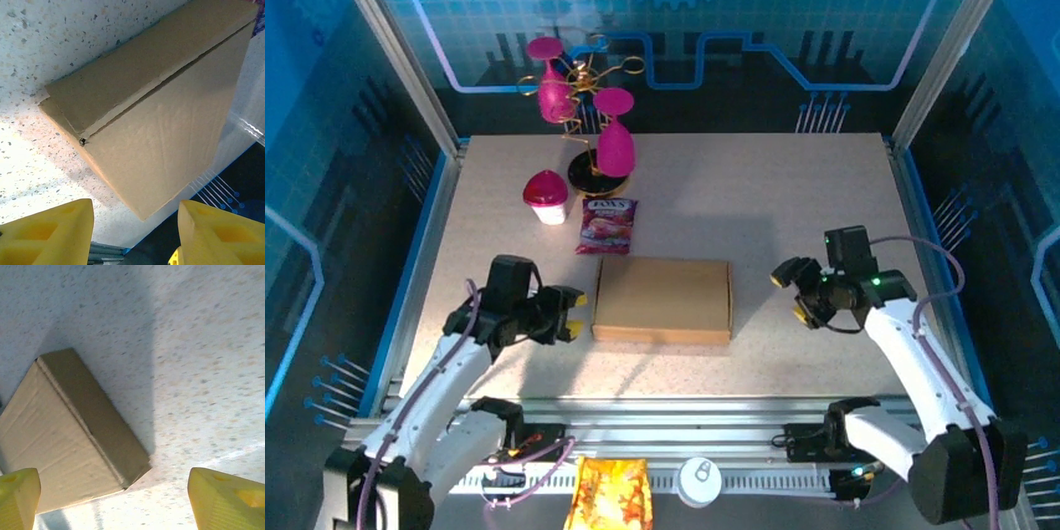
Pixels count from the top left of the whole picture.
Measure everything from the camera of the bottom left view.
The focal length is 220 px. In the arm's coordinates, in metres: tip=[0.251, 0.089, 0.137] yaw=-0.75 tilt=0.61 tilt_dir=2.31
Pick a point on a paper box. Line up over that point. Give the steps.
Paper box: pixel (60, 442)
Going straight down, the gripper lands at: (196, 389)
Error right in the picture ~ -0.126 m
Error up in the picture ~ -0.073 m
Picture right, in the arm's axes = (cos(yaw), sin(yaw)) = (cos(-0.75), sin(-0.75)) = (0.732, -0.682)
Picture up, in the arm's axes = (-sin(yaw), cos(yaw)) = (0.682, 0.732)
Move = error right * picture right + error up * picture up = -0.126 * (0.732, -0.682) + (-0.073) * (0.682, 0.732) = (-0.142, 0.032) m
Goal = tip + move = (0.251, 0.089) + (-0.142, 0.032) = (0.109, 0.121) m
Length of the move = sqrt((-0.142)**2 + 0.032**2) = 0.146 m
Lined up before moving (within 0.02 m)? 0.146 >= 0.02, so no
